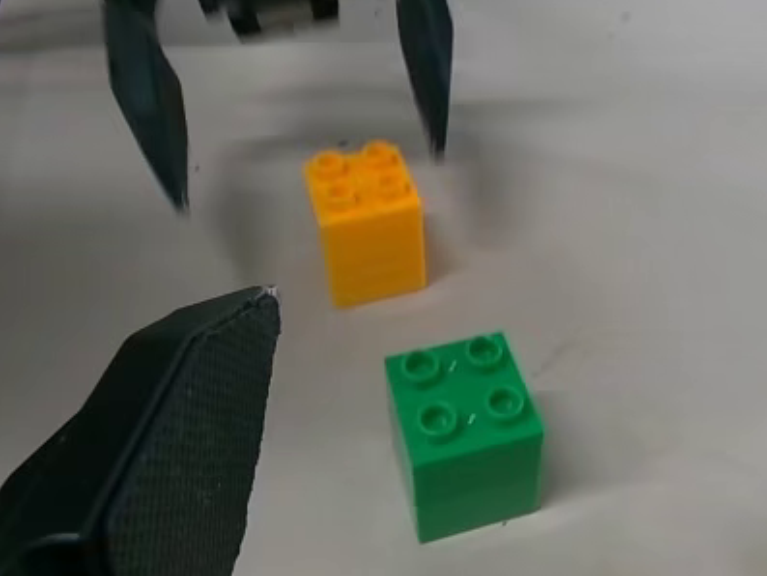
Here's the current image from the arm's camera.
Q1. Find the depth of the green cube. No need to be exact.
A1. approx. 7 inches

